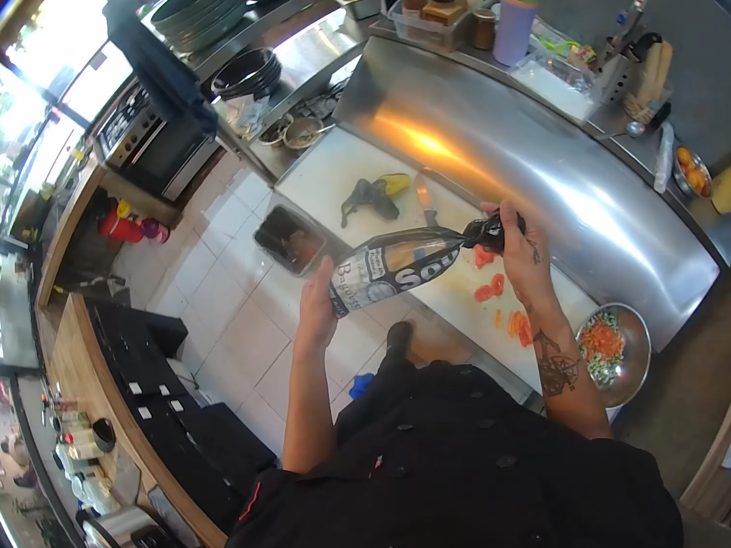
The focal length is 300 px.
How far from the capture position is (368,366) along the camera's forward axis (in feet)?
4.933

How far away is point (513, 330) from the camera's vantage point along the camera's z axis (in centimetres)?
64.4

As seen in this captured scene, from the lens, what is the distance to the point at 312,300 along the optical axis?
1.507 feet

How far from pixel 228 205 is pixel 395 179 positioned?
5.206ft

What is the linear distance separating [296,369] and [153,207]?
197.3 centimetres

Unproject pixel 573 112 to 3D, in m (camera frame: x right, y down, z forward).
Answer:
(0.443, -0.359, 0.466)

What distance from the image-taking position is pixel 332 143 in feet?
2.840

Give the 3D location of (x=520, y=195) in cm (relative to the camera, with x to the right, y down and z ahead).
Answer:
(68.0, -35.5, 117.2)

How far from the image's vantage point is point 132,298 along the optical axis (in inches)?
77.66

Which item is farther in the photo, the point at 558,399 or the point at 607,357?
the point at 607,357

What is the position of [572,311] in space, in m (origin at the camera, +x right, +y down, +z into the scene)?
(0.504, 0.089, 0.603)

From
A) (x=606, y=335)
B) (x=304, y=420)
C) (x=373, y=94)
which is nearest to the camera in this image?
(x=304, y=420)

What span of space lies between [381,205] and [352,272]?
1.150ft

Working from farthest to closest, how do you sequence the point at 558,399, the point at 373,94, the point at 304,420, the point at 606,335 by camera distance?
the point at 373,94, the point at 606,335, the point at 304,420, the point at 558,399

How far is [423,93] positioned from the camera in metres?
0.770

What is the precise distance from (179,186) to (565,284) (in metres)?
2.345

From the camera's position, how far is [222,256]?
182.4cm

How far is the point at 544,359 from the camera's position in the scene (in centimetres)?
36.3

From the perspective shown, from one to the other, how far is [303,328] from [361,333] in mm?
1128

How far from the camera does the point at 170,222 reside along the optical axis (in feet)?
6.323

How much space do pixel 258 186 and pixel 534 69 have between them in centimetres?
179.7

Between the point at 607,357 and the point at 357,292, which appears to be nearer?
the point at 357,292

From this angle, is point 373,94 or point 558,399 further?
point 373,94
